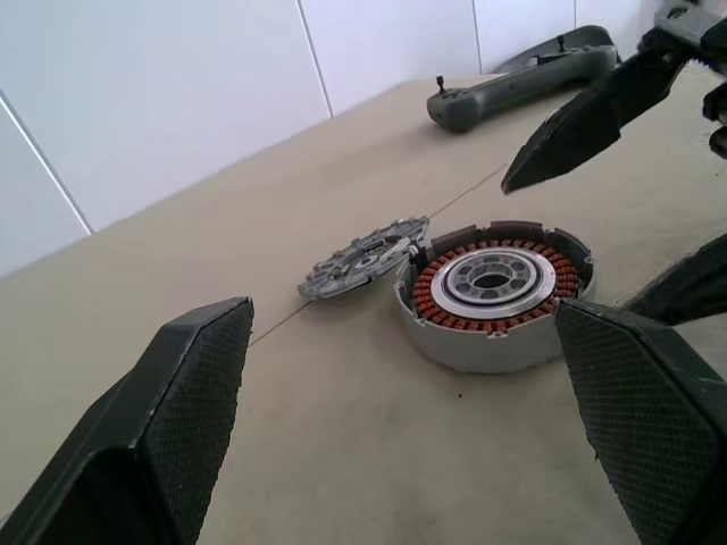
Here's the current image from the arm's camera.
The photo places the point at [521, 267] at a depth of 21.3 cm.
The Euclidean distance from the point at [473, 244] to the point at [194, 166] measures 46.5 cm.
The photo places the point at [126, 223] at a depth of 52.6 cm.
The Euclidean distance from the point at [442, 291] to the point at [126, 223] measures 45.4 cm.
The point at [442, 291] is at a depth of 21.6 cm.
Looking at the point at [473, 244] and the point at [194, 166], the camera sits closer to the point at [473, 244].
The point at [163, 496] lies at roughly 6.0 cm from the camera.
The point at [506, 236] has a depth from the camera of 24.0 cm.
